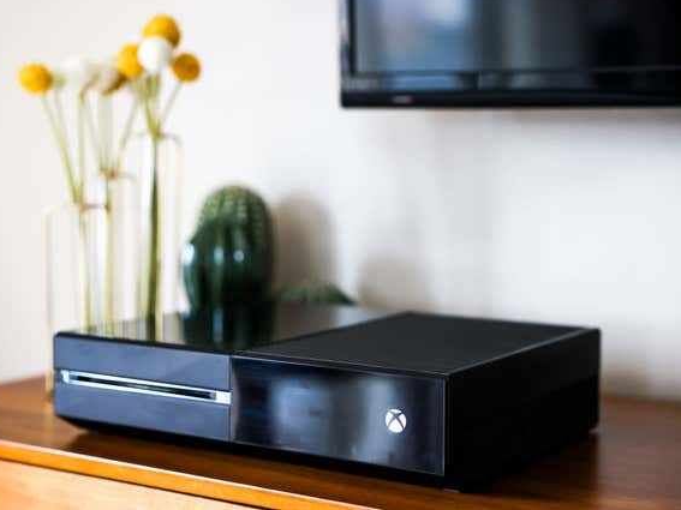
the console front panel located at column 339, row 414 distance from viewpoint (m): 1.39
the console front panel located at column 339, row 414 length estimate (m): 0.17
